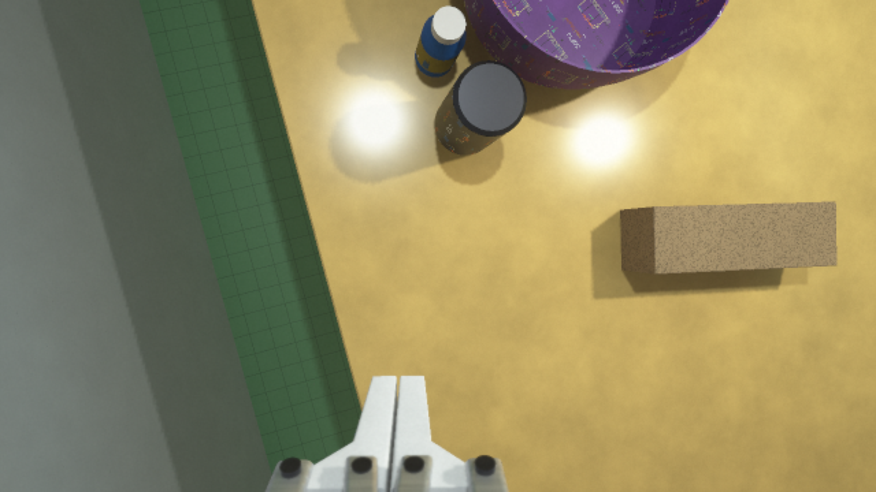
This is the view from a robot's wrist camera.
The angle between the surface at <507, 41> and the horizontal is 86 degrees.
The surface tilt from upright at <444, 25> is 90 degrees.
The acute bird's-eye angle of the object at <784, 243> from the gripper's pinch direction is 1 degree.
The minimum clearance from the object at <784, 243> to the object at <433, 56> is 24.5 cm.
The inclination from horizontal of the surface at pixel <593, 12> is 0 degrees.
